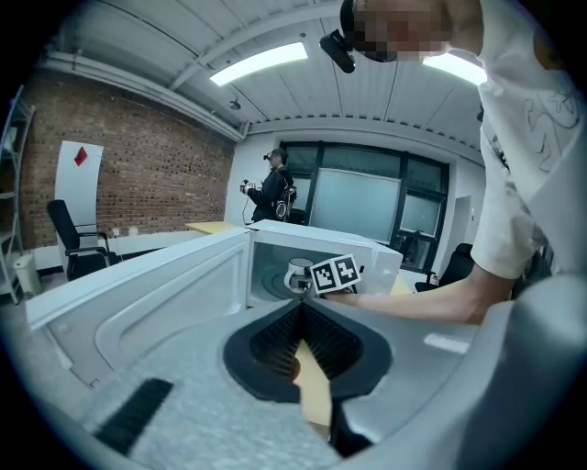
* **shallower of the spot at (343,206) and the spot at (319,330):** the spot at (319,330)
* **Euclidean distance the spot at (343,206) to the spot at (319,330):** 2.62 metres
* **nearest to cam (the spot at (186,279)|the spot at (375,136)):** the spot at (186,279)
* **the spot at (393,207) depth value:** 2.19 metres
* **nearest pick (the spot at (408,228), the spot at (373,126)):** the spot at (373,126)
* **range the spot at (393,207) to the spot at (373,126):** 1.45 metres
